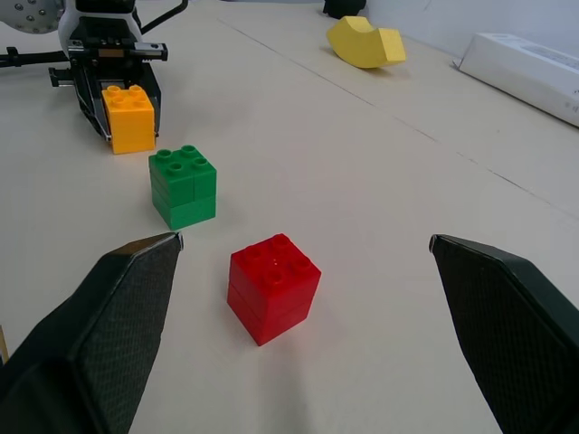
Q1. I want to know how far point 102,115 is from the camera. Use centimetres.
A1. approximately 26.2 centimetres

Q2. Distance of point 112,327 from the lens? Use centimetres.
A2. approximately 6.2 centimetres

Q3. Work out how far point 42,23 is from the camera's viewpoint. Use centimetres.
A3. approximately 29.9 centimetres

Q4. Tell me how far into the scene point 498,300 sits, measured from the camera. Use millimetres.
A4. approximately 71 millimetres

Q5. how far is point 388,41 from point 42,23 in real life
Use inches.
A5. approximately 16.6 inches

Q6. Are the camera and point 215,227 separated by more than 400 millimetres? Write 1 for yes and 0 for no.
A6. 0

